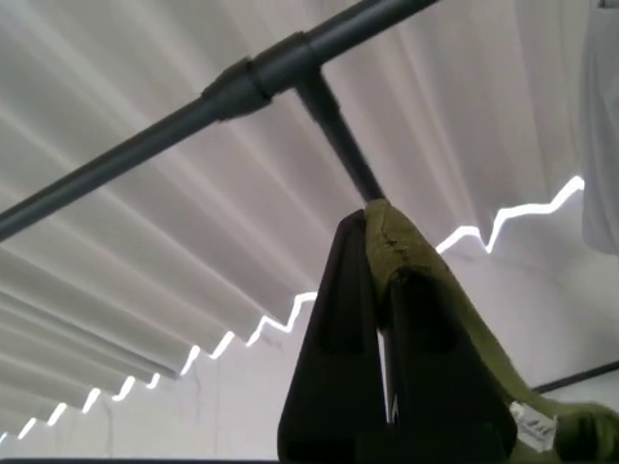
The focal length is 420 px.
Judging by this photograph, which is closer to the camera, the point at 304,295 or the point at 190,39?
the point at 190,39

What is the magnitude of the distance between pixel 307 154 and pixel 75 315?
93.9 cm

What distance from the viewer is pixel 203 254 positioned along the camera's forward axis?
1300mm

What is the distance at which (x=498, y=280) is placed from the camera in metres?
1.280

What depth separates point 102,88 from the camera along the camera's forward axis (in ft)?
2.977

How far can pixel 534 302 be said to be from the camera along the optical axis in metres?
1.182

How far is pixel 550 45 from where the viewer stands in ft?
3.112

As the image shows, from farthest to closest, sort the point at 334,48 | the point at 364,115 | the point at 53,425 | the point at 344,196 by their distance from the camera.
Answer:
1. the point at 53,425
2. the point at 344,196
3. the point at 364,115
4. the point at 334,48

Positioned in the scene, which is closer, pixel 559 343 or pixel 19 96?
pixel 19 96

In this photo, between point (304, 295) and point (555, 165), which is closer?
point (555, 165)

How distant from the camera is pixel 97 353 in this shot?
5.085ft

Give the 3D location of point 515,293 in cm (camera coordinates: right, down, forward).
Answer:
(63.1, 18.8, 122.6)

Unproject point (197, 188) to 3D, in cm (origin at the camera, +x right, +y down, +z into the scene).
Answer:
(-29.6, -11.5, 113.1)

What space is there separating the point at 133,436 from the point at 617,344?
164.5 cm

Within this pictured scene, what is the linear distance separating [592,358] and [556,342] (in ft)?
0.304

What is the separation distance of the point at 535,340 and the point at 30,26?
1.386 m

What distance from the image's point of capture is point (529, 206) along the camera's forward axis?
134.3 centimetres

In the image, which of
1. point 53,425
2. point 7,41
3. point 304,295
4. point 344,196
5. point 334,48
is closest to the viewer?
point 334,48

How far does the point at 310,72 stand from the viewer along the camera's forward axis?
0.907 ft

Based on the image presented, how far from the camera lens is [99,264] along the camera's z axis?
1257 millimetres

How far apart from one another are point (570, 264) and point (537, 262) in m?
0.093

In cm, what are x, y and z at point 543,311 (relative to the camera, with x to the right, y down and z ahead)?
(68.0, 23.1, 115.4)

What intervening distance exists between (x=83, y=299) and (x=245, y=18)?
1003 millimetres
